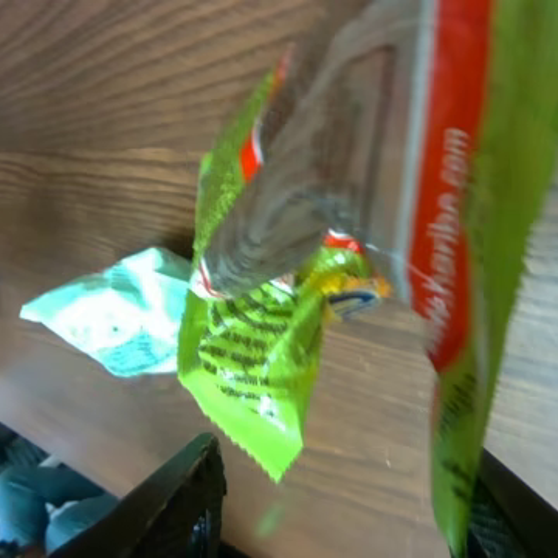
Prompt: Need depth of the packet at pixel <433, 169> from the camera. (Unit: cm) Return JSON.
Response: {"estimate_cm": 8.5}

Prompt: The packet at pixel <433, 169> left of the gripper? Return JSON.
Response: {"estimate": false}

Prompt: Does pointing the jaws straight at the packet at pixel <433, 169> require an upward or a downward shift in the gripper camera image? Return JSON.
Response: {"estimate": "up"}

